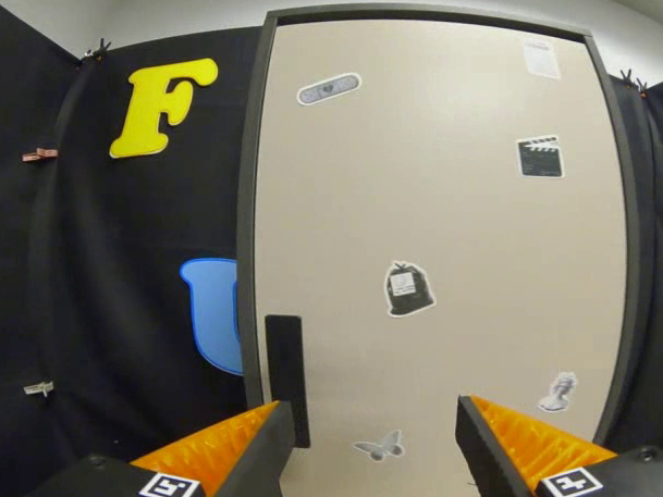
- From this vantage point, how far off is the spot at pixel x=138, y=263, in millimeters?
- 824 millimeters
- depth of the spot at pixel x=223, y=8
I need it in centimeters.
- 91.7 centimeters
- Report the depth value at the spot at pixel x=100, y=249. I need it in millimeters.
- 816 millimeters
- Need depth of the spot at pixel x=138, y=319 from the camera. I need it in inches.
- 32.0 inches
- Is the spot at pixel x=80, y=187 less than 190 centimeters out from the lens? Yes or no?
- yes
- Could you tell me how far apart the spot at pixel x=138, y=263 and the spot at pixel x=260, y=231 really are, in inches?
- 25.7 inches
